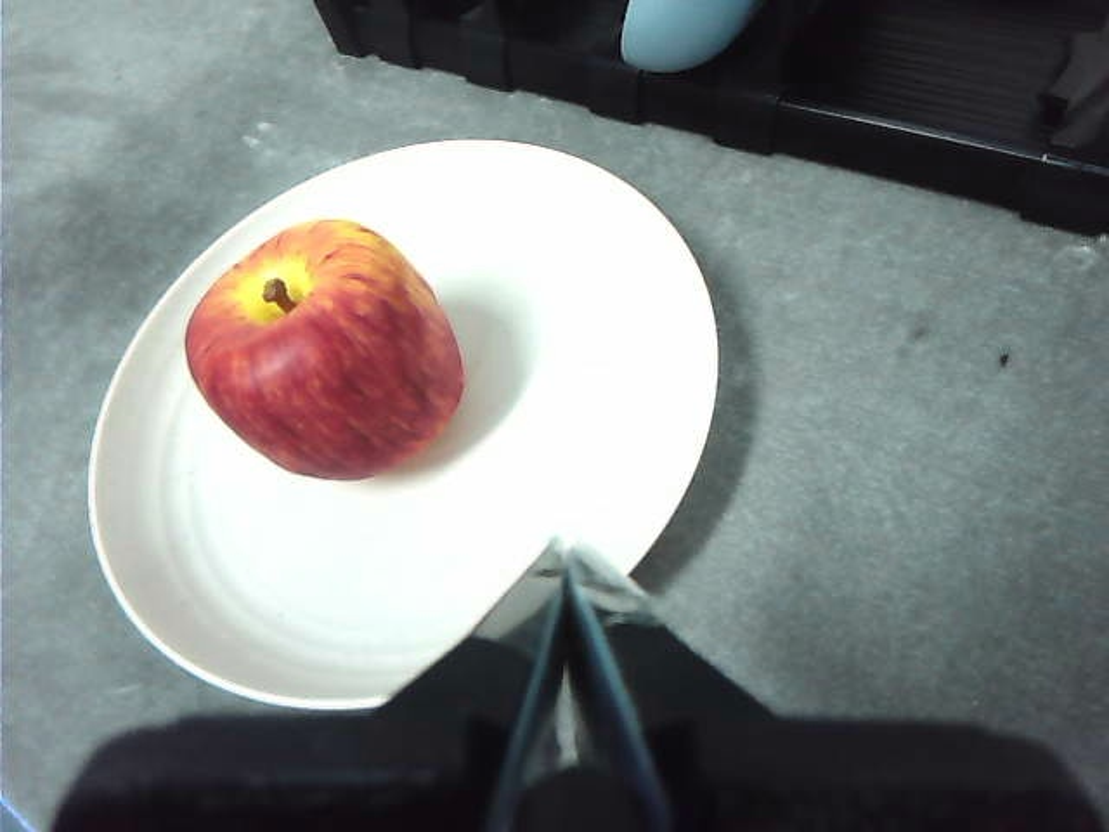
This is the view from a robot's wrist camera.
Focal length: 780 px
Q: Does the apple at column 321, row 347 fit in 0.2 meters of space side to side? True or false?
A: True.
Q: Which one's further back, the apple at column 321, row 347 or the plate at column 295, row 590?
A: plate
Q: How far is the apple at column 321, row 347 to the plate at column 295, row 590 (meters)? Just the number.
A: 0.079
